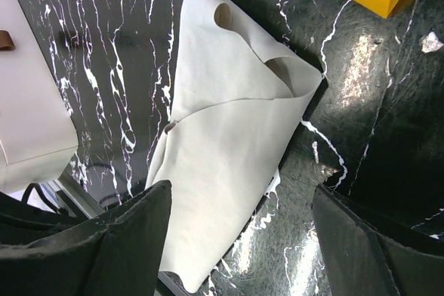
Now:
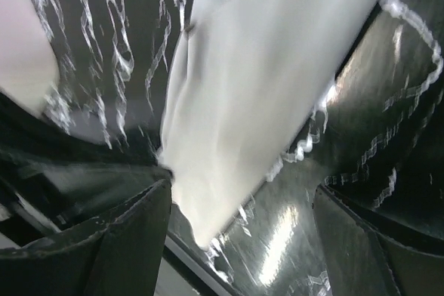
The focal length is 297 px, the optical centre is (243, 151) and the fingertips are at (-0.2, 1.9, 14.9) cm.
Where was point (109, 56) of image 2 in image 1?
[117, 133]
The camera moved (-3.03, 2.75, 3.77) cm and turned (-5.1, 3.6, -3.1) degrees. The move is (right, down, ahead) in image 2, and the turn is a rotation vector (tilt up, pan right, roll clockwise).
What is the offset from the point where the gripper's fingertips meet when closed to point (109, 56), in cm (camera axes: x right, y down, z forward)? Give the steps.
In image 1: (117, 133)
Lens distortion: small
Without the rotation = (117, 133) rotated by (5.1, -3.6, 3.1) degrees = (95, 98)
Disparity in y = 98 - 56 = 42 px
Pixels from centre = 98 - 151 = -53 px
Depth = (focal length · move down - pixels from centre · move ahead) / disparity = (297 · 2.75 - (-53) · 3.77) / 42 = (816.75 - (-199.81)) / 42 = 1016.56 / 42 = 24.2 cm
Right of the camera = (x - centre x) · depth / focal length = (109 - 243) · 24.2 / 297 = -10.9 cm
Down from the camera = (y - centre y) · depth / focal length = (56 - 151) · 24.2 / 297 = -7.7 cm
Offset = (right, down, depth) - fingertips = (-10.9, -7.7, 24.2) - (-0.2, 1.9, 14.9) = (-10.7, -9.6, 9.3) cm
Between the fingers? no
